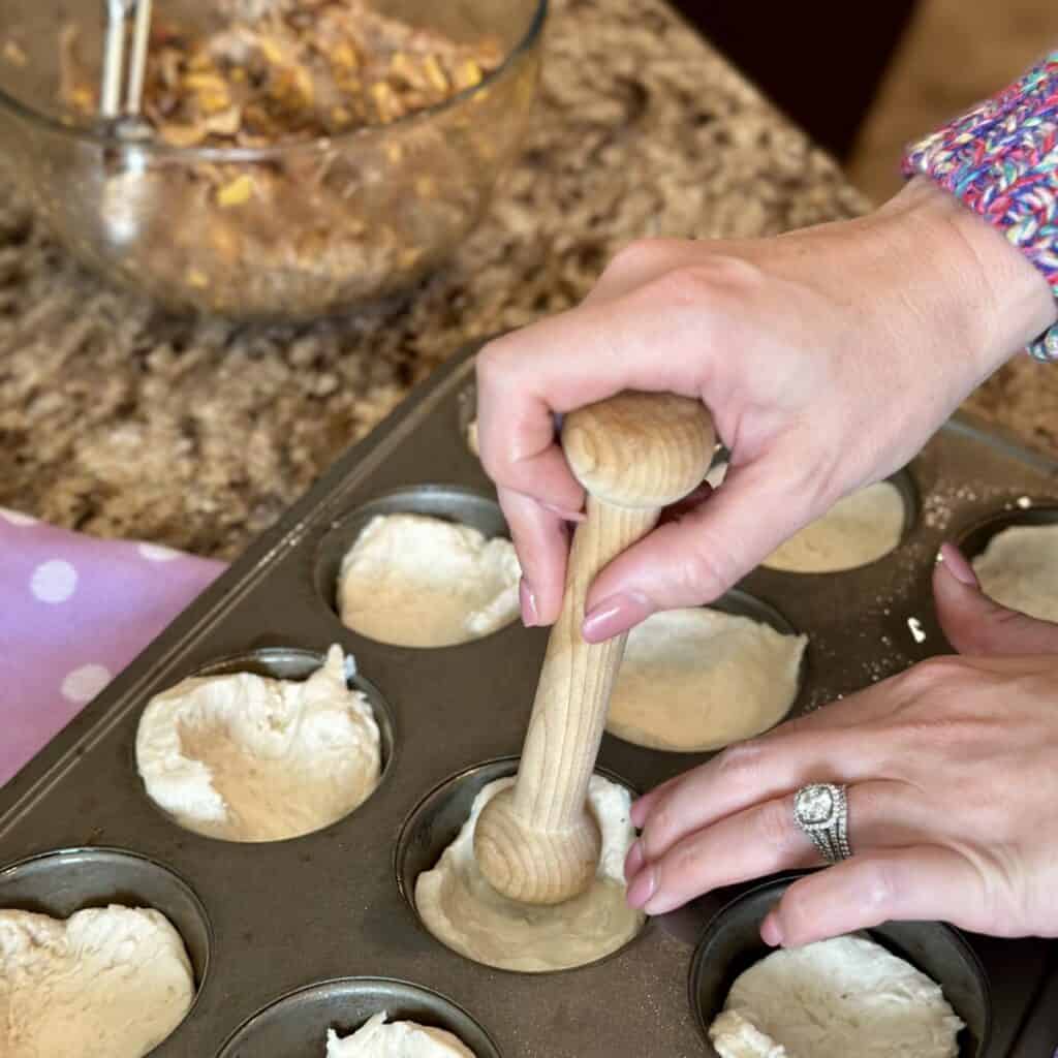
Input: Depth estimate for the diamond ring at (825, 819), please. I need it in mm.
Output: 596 millimetres
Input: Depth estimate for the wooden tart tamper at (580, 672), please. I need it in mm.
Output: 602 millimetres
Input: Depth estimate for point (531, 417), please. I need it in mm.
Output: 581 millimetres
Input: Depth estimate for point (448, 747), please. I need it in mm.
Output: 669 millimetres
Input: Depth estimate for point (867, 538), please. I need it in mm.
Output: 771 millimetres
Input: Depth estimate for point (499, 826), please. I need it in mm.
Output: 636 millimetres
